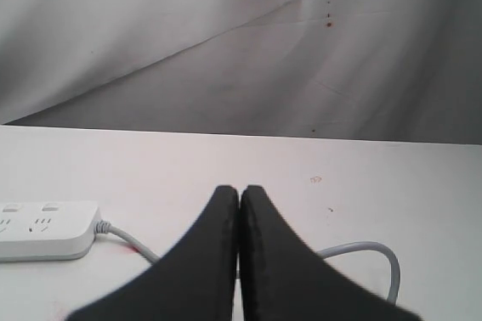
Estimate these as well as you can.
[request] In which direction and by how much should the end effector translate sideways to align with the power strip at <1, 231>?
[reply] Best guess: 22.7 cm to the left.
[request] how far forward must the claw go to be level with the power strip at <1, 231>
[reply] About 25.2 cm along the axis.
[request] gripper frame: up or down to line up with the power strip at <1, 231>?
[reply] Move down.
